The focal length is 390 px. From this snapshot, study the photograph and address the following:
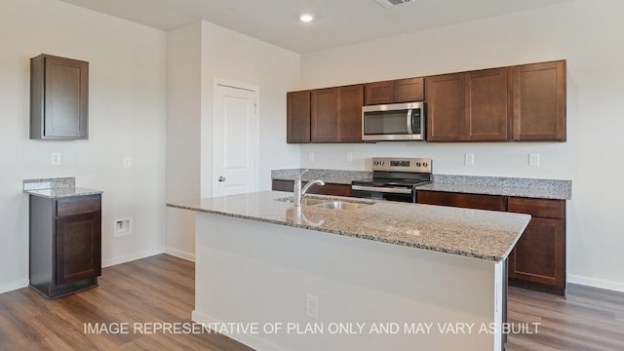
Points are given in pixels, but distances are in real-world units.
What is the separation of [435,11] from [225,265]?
3.12 metres

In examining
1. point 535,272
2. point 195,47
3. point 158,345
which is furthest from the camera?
point 195,47

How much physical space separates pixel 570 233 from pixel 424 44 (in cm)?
250

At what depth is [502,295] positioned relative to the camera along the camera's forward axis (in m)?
1.90

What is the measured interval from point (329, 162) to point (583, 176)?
2864 mm

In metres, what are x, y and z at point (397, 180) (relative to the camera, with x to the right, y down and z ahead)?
(1.00, 0.06, 4.52)

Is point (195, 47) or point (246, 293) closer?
point (246, 293)

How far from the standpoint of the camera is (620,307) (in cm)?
308

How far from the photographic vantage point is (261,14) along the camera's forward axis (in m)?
3.91

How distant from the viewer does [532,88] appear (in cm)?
349

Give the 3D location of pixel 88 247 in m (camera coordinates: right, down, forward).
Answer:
(-1.95, 0.63, 3.38)

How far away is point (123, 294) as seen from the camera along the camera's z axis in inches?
129

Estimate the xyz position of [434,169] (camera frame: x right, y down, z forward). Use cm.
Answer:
(140, -7, 444)

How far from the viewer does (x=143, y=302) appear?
10.2 feet

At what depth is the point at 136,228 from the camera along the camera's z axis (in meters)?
4.34

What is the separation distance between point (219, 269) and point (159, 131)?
247 centimetres

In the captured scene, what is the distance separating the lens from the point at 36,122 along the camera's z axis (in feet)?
11.1

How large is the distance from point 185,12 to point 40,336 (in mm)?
3036

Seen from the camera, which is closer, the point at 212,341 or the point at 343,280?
the point at 343,280

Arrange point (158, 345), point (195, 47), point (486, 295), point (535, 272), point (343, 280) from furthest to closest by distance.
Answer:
point (195, 47) > point (535, 272) > point (158, 345) > point (343, 280) > point (486, 295)

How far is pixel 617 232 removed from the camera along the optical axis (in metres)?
3.47

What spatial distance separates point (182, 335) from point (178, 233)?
2056mm

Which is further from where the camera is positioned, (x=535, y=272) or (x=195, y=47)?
(x=195, y=47)
